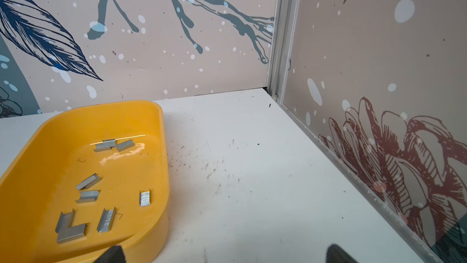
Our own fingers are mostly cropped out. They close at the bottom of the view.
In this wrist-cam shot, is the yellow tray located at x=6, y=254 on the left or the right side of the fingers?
Hmm, left.
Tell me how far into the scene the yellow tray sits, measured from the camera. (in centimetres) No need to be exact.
Close to 18 centimeters.
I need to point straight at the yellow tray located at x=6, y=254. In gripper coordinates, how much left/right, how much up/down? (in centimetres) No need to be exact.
Move the gripper 20 centimeters to the left and 8 centimeters down.
